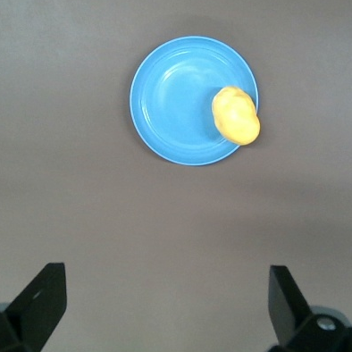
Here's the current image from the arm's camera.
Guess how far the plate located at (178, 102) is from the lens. about 0.553 m
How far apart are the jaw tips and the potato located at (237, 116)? about 0.363 m
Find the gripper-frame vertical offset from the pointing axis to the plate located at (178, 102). up by 0.085 m
